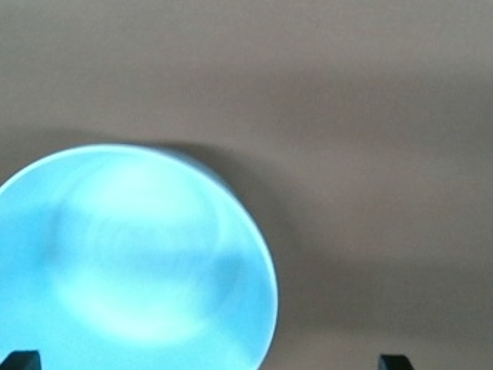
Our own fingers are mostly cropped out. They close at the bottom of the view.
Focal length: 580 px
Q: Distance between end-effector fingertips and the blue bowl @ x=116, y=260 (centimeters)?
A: 10.6cm.
